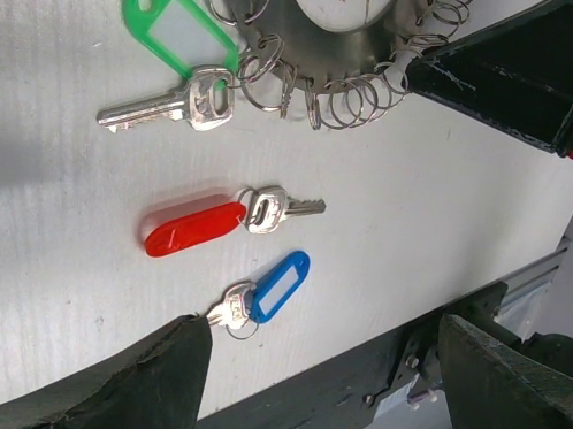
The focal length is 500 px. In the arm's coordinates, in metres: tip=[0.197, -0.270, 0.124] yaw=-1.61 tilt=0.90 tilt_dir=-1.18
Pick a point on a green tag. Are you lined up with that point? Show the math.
Green tag: at (166, 18)
Where the gripper would land, going straight down: (166, 236)
Gap right in the picture ≈ 0.009 m
Gap up in the picture ≈ 0.077 m
Picture right, in the arm's axes = (cos(yaw), sin(yaw)) = (cos(-1.61), sin(-1.61)) = (-0.039, -0.999)
Picture up, in the arm's axes = (-sin(yaw), cos(yaw)) = (0.999, -0.039)
Move = gap right × picture right + gap up × picture up = 0.009 × (-0.039, -0.999) + 0.077 × (0.999, -0.039) = (0.077, -0.012) m
New position = tip + move = (0.197, -0.270) + (0.077, -0.012) = (0.274, -0.282) m
Distance to move = √(0.077² + (-0.012)²) = 0.078 m
Lined up (within 0.02 m)? 0.078 ≥ 0.02, so no
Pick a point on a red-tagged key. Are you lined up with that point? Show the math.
Red-tagged key: at (199, 228)
Where the gripper would land, going straight down: (166, 236)
Gap right in the picture ≈ 0.015 m
Gap up in the picture ≈ -0.002 m
Picture right, in the arm's axes = (cos(yaw), sin(yaw)) = (cos(-1.61), sin(-1.61)) = (-0.039, -0.999)
Picture up, in the arm's axes = (-sin(yaw), cos(yaw)) = (0.999, -0.039)
Move = gap right × picture right + gap up × picture up = 0.015 × (-0.039, -0.999) + (-0.002) × (0.999, -0.039) = (-0.003, -0.015) m
New position = tip + move = (0.197, -0.270) + (-0.003, -0.015) = (0.194, -0.285) m
Distance to move = √((-0.003)² + (-0.015)²) = 0.015 m
Lined up (within 0.02 m)? 0.015 < 0.02, so yes
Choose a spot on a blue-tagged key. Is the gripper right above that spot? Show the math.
Blue-tagged key: at (284, 280)
Where the gripper would land, going straight down: (166, 236)
Gap right in the picture ≈ 0.065 m
Gap up in the picture ≈ -0.053 m
Picture right, in the arm's axes = (cos(yaw), sin(yaw)) = (cos(-1.61), sin(-1.61)) = (-0.039, -0.999)
Picture up, in the arm's axes = (-sin(yaw), cos(yaw)) = (0.999, -0.039)
Move = gap right × picture right + gap up × picture up = 0.065 × (-0.039, -0.999) + (-0.053) × (0.999, -0.039) = (-0.055, -0.063) m
New position = tip + move = (0.197, -0.270) + (-0.055, -0.063) = (0.142, -0.333) m
Distance to move = √((-0.055)² + (-0.063)²) = 0.084 m
Lined up (within 0.02 m)? 0.084 ≥ 0.02, so no
